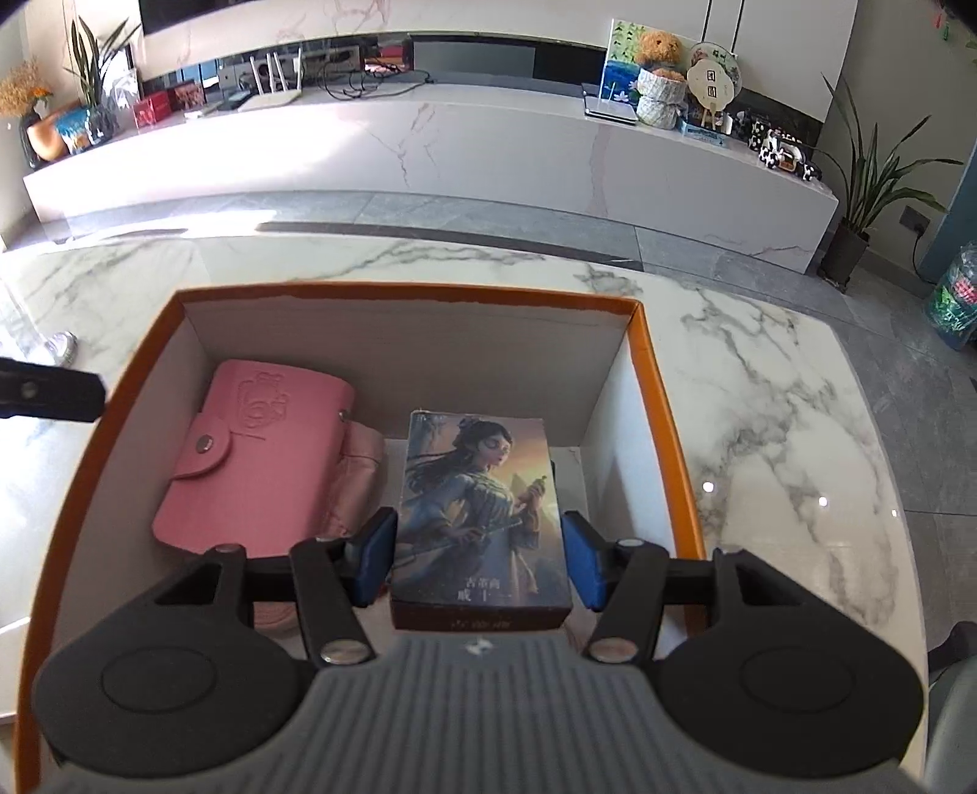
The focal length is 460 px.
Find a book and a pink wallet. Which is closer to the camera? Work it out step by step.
Book: at (480, 560), depth ≈ 11.3 cm
Pink wallet: at (252, 475), depth ≈ 19.1 cm
Compare the depths: 11.3 < 19.1
Closer: book
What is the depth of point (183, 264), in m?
0.38
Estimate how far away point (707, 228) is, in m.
1.19
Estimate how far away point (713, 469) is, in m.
0.26
